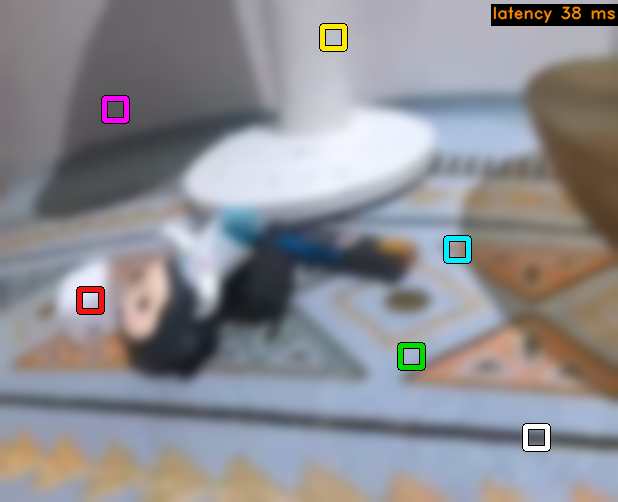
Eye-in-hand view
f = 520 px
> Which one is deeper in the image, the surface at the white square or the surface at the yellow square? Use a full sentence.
Between the surface at the yellow square and the surface at the white square, the object deeper in the scene is the surface at the yellow square.
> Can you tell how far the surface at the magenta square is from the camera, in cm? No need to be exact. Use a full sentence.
Measured from the camera, the surface at the magenta square is 47 centimeters away.
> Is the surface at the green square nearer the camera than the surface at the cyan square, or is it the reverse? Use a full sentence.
The surface at the green square and the surface at the cyan square differ in depth, and the closer of them is the surface at the green square.
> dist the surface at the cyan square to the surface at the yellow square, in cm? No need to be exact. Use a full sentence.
A string stretched from the surface at the cyan square to the surface at the yellow square would measure 17 centimeters.
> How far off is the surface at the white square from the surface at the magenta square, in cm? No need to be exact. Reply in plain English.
Straight-line distance, the surface at the magenta square to the surface at the white square: 47 centimeters.
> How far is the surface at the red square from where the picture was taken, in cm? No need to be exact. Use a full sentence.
The camera is separated from the surface at the red square by 22 centimeters.
